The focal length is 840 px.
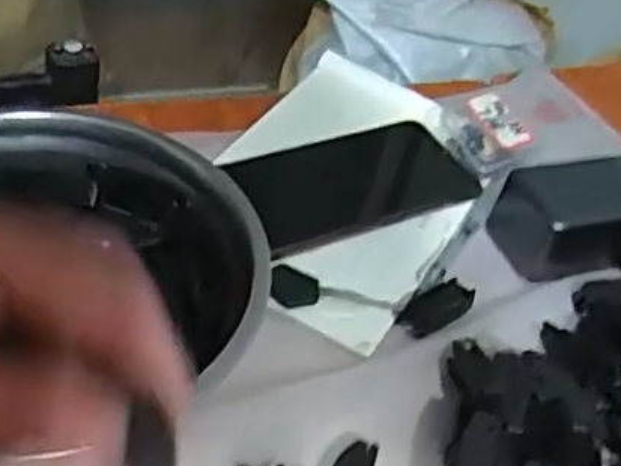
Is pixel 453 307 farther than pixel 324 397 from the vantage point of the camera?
Yes

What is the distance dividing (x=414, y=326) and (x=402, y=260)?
0.05 m

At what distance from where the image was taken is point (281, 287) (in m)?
0.45

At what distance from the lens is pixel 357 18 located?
1097 mm

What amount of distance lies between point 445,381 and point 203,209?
0.15 meters

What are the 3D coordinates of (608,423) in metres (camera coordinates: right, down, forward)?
(0.147, 0.094, 0.423)

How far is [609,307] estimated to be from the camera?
0.47m

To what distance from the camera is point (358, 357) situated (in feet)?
1.41

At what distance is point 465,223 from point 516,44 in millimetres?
698

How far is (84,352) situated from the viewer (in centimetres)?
21.0

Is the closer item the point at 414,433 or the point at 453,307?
the point at 414,433

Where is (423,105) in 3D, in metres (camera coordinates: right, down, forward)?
(0.076, -0.086, 0.571)

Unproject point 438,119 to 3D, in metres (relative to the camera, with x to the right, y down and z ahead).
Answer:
(0.085, -0.076, 0.561)

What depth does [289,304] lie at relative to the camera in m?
0.44

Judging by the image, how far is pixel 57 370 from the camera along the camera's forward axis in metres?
0.21

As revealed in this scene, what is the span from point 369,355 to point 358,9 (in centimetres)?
74.6

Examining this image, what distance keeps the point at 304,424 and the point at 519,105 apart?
0.32m

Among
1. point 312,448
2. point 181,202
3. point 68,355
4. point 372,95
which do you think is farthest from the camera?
point 372,95

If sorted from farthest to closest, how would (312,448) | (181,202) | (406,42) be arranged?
(406,42), (181,202), (312,448)

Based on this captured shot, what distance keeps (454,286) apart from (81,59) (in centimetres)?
88.5

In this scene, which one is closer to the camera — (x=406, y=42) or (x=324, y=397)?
(x=324, y=397)

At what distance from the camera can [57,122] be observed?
43.8cm

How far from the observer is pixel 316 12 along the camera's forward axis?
48.69 inches
